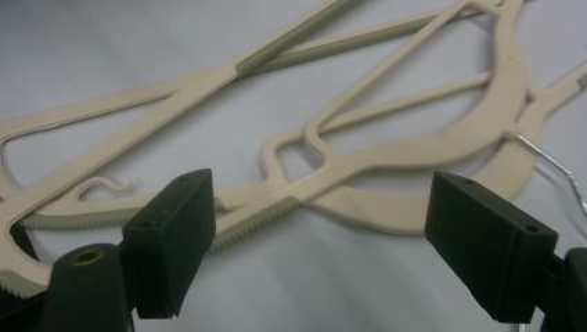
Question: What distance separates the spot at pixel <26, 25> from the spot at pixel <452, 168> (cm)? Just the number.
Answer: 26.4

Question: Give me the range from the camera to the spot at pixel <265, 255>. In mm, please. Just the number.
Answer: 128

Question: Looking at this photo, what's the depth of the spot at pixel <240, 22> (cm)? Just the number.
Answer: 19.1

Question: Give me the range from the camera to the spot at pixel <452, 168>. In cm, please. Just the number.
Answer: 14.6

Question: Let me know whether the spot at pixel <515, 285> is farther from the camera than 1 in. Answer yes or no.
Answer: yes

